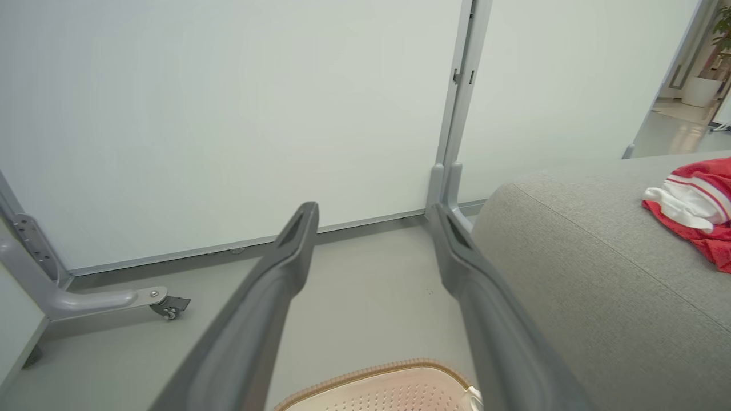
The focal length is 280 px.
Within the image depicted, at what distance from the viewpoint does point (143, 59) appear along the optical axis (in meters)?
0.48

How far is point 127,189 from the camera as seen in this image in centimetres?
56.8

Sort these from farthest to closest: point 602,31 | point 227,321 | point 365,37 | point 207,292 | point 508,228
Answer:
point 602,31
point 207,292
point 365,37
point 508,228
point 227,321

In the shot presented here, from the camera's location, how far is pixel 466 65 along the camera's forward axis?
71.4cm

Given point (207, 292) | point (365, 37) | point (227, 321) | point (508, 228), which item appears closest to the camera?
point (227, 321)

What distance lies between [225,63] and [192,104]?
0.10 meters

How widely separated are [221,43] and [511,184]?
61.9 centimetres

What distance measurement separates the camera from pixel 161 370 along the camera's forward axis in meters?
0.52

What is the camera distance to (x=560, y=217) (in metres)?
0.45

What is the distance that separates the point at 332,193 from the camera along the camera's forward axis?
2.472 feet

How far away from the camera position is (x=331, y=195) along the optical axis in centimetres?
75.6

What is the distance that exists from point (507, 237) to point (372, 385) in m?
0.34

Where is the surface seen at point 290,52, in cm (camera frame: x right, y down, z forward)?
(-15.1, -29.4, 55.9)

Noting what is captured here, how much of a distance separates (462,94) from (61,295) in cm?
99.7

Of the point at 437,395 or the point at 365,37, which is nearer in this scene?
the point at 437,395

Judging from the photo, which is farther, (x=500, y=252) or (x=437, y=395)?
(x=500, y=252)

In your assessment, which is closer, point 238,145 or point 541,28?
point 238,145

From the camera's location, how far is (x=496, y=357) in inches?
2.39

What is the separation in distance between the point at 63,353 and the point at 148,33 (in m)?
0.65

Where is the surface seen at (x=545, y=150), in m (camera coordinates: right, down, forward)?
(0.631, -0.164, 0.969)

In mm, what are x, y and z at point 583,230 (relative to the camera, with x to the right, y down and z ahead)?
(330, 50, 416)

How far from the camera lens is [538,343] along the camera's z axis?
0.06 meters

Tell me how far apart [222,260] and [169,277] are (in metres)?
0.13
